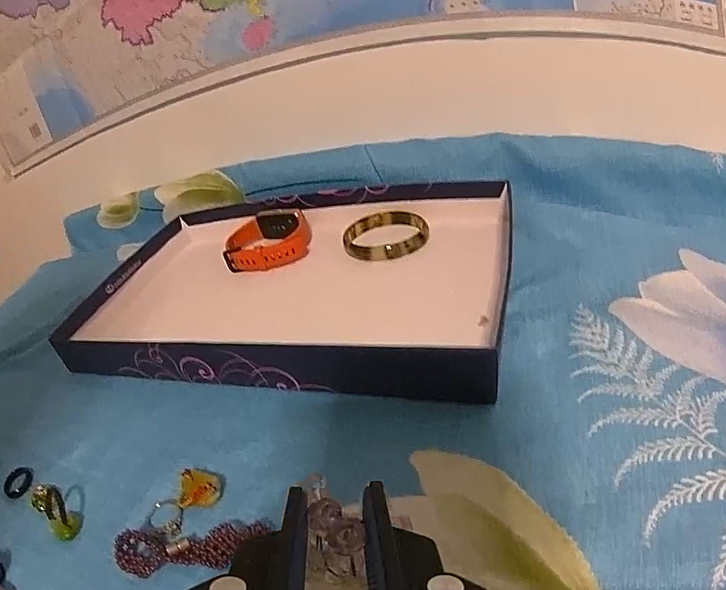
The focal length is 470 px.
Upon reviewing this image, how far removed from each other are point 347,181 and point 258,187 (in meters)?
0.10

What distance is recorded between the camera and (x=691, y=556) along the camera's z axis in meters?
0.11

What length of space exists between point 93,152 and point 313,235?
37.7 centimetres

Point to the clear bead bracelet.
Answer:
(333, 544)

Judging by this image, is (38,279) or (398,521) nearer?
(398,521)

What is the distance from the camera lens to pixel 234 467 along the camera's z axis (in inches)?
7.50

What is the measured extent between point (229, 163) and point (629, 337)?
0.42 m

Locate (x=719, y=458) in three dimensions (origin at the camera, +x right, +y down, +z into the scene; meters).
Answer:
(0.147, 0.056, 0.139)

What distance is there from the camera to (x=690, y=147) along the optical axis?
1.042ft

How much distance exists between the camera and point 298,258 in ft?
1.11

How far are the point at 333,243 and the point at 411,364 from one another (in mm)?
177

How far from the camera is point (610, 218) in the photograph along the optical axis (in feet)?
1.01

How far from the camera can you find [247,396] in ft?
0.75

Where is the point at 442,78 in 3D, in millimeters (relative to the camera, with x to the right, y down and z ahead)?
(69, -191, 370)

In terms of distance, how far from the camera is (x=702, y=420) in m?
0.16

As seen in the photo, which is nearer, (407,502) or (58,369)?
(407,502)

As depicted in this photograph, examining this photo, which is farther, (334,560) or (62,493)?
(62,493)

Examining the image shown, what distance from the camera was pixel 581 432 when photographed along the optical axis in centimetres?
16.9
